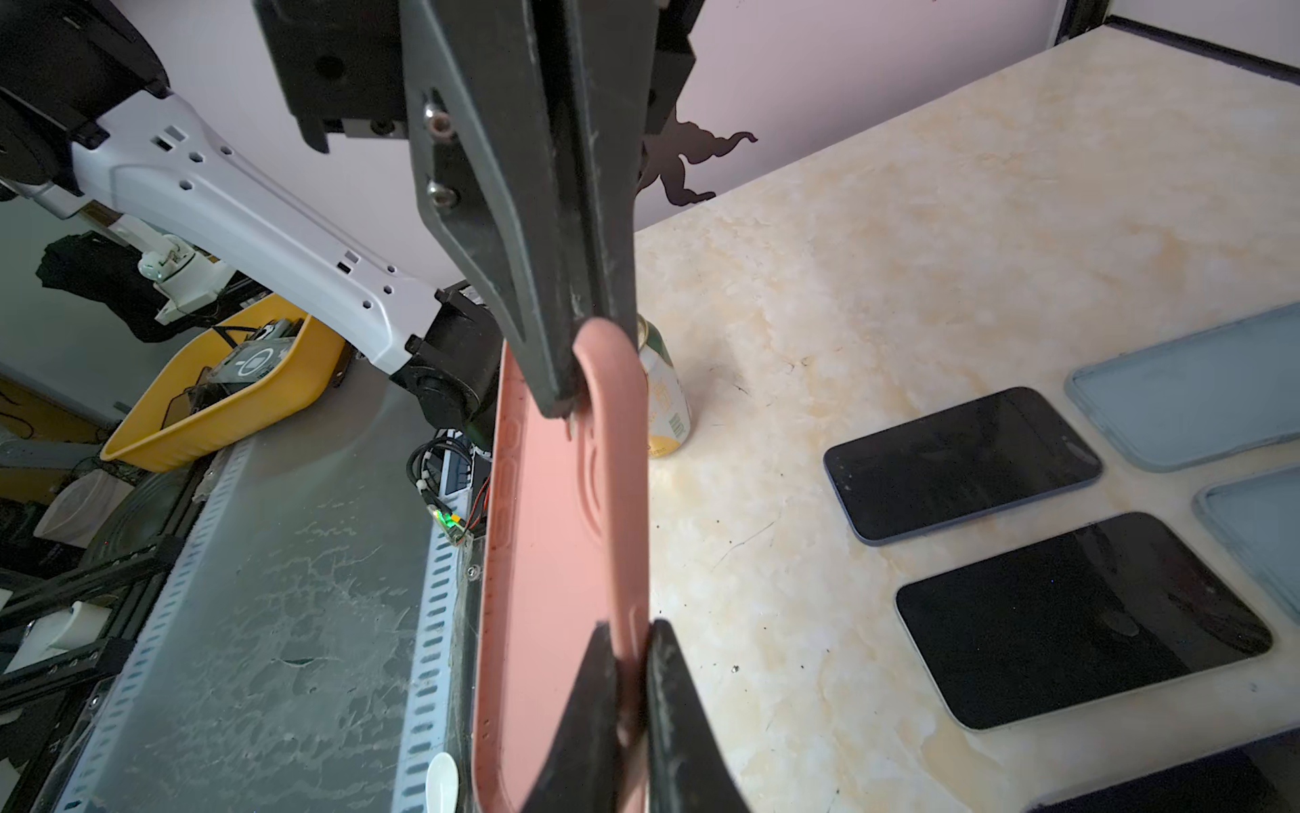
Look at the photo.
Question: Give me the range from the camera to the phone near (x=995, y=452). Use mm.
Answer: 297

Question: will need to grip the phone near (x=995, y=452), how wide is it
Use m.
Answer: 0.07

